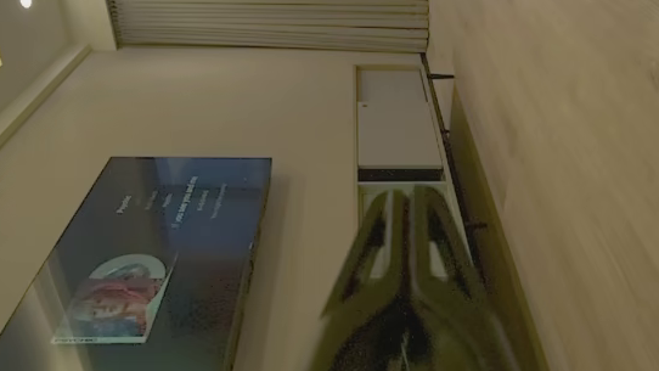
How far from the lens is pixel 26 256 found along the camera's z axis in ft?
7.786

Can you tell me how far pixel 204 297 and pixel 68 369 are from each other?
0.405m

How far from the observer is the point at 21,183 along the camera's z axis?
9.160ft

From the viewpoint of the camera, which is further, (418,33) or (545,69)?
(418,33)

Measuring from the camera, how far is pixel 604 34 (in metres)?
1.127

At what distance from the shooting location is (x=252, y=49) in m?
3.963

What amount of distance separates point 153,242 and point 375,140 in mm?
863

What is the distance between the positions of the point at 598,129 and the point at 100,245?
1.743 meters

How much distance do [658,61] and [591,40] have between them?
0.287m

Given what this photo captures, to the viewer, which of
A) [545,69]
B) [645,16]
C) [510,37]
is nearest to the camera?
[645,16]

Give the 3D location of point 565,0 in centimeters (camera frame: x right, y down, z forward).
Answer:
(55.5, -43.1, 132.9)

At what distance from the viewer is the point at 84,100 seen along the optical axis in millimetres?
3446

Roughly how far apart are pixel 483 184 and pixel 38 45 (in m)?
2.848

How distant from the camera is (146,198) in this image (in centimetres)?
246.9

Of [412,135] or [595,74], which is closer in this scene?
[595,74]

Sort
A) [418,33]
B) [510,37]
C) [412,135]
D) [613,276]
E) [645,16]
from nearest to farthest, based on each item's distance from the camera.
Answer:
[645,16], [613,276], [510,37], [412,135], [418,33]

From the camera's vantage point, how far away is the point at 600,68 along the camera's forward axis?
1162 millimetres

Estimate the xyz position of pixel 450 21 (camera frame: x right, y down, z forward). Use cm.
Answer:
(60.4, -82.0, 291.9)

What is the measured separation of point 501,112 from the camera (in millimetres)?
1965

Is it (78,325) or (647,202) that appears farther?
(78,325)

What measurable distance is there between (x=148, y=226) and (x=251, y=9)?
1.977 metres

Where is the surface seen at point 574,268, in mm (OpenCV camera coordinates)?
(565, 193, 1373)

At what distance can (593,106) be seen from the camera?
3.936 ft
